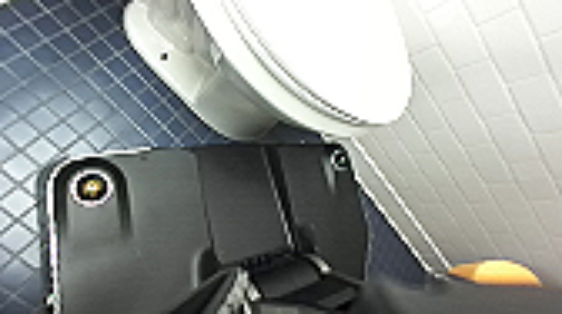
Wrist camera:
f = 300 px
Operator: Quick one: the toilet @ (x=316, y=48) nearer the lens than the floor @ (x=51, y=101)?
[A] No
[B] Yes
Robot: [B]
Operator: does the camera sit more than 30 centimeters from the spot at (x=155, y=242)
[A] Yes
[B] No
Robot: [A]
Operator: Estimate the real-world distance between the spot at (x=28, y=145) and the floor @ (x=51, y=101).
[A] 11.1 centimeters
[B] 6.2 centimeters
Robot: [A]
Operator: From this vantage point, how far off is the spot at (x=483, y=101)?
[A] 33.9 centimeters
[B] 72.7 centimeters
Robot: [B]
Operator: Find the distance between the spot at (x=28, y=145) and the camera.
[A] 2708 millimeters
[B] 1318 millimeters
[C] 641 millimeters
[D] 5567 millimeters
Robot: [C]
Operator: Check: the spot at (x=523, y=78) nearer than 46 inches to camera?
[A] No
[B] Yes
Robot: [B]
